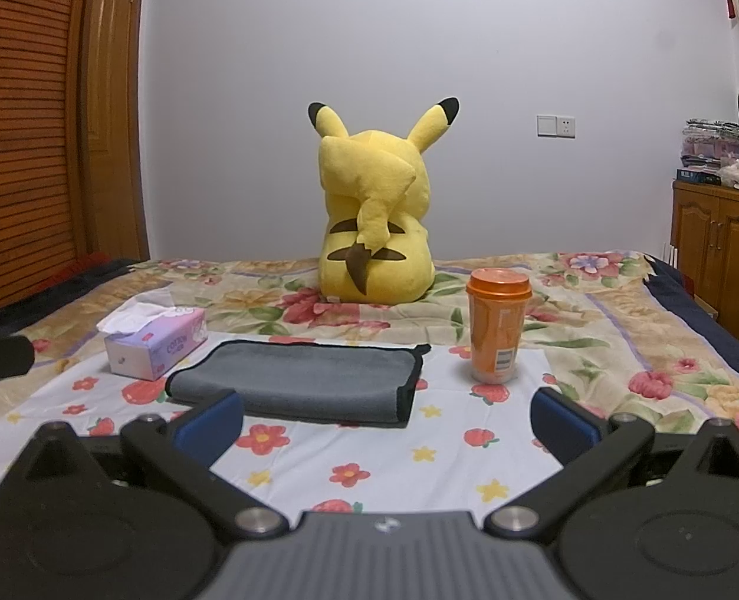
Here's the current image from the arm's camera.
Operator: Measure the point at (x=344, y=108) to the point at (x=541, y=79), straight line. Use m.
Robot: Roughly 0.851 m.
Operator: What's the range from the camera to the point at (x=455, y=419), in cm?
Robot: Roughly 45.9 cm.
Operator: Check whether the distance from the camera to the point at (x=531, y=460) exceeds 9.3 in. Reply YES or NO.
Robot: YES.
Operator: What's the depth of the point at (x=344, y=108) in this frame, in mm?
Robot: Roughly 1734 mm.
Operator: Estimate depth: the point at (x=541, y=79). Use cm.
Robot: Roughly 156.2 cm.
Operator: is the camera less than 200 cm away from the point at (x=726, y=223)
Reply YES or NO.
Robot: YES.
